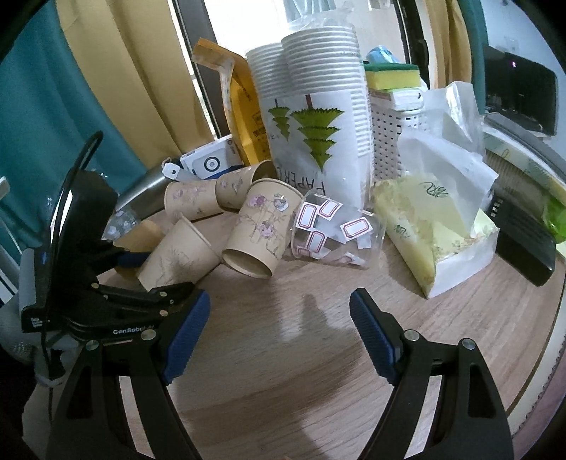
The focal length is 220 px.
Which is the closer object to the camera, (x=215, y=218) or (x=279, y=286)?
(x=279, y=286)

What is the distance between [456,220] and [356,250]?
0.299ft

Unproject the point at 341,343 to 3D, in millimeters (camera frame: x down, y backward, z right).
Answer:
(88, -152, 49)

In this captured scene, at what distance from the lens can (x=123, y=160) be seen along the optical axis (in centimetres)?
35.1

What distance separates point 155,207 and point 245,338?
34.3 cm

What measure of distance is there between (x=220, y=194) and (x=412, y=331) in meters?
0.284

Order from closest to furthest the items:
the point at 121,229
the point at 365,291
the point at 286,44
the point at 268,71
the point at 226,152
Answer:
the point at 365,291, the point at 286,44, the point at 268,71, the point at 121,229, the point at 226,152

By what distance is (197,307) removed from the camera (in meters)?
0.098

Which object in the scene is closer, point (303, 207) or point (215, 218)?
point (303, 207)

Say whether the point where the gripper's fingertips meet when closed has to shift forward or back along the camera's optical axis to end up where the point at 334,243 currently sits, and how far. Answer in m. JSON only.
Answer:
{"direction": "forward", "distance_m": 0.050}

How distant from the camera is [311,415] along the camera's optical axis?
11.4 cm

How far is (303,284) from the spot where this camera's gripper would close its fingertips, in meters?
0.080

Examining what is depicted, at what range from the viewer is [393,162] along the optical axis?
20.5 centimetres

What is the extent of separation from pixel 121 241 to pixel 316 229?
0.829 ft

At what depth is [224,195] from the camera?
296 millimetres

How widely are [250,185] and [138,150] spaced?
11.82 inches

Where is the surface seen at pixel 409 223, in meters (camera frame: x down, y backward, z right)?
(-0.008, -0.168, 0.115)

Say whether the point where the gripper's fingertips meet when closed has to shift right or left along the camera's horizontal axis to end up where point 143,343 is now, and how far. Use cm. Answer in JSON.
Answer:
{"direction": "left", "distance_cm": 5.4}

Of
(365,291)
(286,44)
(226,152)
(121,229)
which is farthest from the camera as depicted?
(226,152)

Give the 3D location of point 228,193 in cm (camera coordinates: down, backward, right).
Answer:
(-5.4, -28.9, -6.9)

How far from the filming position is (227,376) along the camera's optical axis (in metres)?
0.150

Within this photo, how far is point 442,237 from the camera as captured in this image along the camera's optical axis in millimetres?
135

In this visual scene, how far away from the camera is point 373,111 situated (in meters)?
0.184

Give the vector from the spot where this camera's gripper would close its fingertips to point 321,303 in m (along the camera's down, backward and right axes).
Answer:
(0.027, -0.055, 0.036)

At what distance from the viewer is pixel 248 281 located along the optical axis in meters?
0.224

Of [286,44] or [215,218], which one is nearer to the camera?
[286,44]

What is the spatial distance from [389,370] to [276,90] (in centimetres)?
24.5
